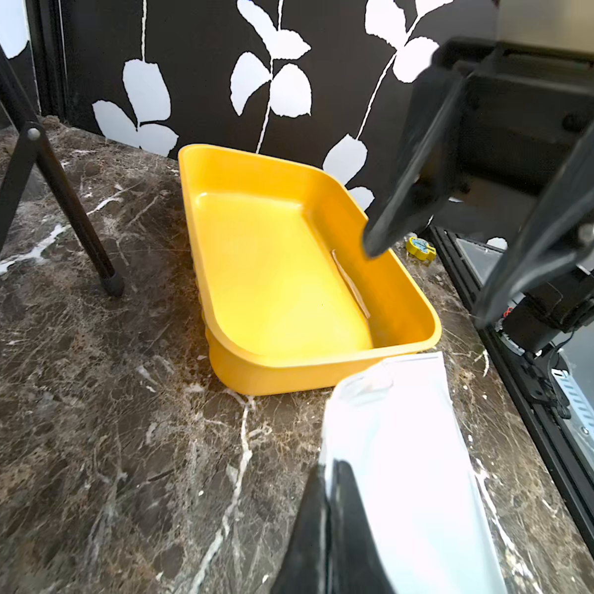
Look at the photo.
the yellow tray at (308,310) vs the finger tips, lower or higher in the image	Higher.
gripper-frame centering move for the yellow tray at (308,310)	20 mm to the left and 120 mm down.
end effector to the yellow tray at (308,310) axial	292 mm.
